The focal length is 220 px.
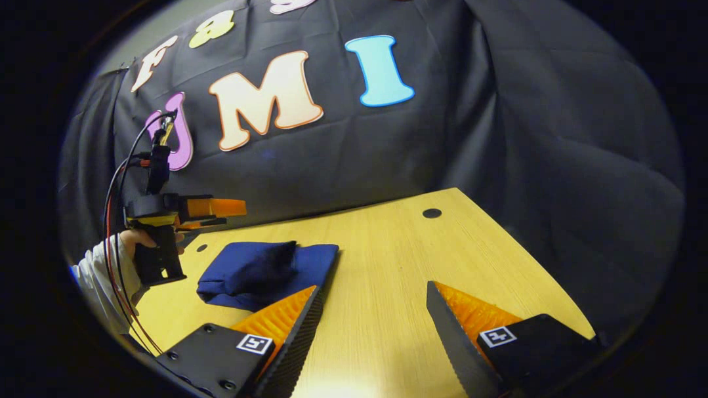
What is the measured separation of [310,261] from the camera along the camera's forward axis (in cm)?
46.7

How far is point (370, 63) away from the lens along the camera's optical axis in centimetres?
51.8

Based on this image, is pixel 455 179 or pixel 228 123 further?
pixel 455 179

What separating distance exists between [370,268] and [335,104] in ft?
1.706

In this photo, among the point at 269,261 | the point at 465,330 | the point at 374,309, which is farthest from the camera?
the point at 269,261

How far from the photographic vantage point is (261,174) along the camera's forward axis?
0.667 meters

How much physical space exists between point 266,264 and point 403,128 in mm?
581

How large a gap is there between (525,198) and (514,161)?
0.166 m

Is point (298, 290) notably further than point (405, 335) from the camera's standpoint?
Yes

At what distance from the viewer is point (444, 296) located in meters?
0.115

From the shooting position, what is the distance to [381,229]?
0.568m

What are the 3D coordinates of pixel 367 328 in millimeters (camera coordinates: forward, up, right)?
(288, -244, 17)

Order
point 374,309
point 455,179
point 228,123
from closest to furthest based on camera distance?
1. point 374,309
2. point 228,123
3. point 455,179

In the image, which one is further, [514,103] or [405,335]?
[514,103]

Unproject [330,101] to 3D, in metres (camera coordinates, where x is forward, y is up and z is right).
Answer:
(0.571, 0.330, -0.077)

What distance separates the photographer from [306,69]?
1.706 ft

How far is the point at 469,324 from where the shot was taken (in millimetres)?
80

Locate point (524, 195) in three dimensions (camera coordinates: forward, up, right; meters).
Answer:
(0.602, 0.017, 0.637)

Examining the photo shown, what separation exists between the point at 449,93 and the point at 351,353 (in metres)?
0.803

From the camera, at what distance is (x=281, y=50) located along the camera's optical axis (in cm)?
48.2

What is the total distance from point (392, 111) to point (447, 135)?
20.7 cm

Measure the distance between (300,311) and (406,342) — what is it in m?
0.243

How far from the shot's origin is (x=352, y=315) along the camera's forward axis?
1.058 feet
